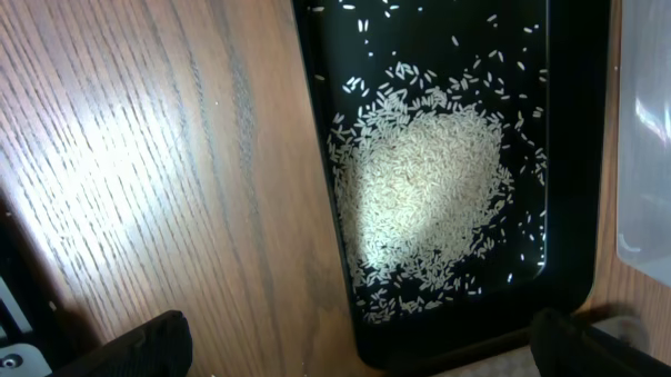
Q1. In image terms, is the black tray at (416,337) left of the end effector?
A1. No

Q2. In the gripper's camera frame: up or down to point at the black tray? Reply in plain English.
A2. In the gripper's camera frame, the direction toward the black tray is down.

Q3. Determine if the end effector, advanced 9cm along its pointing direction, would still be short of the black tray.
A3. Yes

